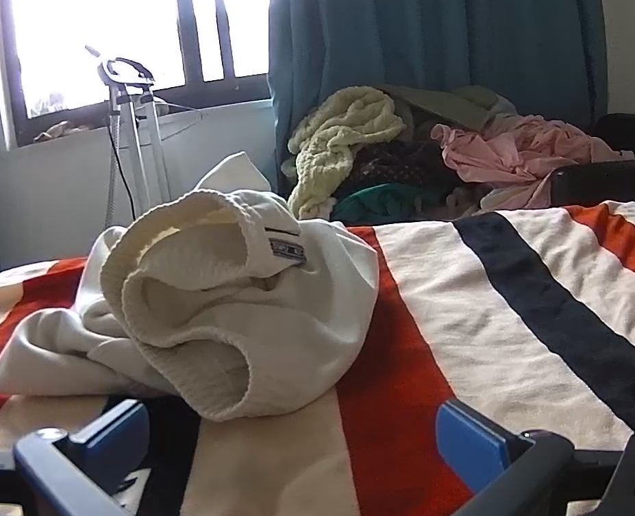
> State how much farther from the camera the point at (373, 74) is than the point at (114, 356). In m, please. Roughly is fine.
1.4 m
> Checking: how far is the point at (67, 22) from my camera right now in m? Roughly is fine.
1.8 m
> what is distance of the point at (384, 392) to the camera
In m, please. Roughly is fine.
0.4 m
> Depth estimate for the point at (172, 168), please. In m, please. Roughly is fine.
1.8 m
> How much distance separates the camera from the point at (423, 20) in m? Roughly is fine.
1.8 m
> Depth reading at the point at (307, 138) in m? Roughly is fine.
1.7 m
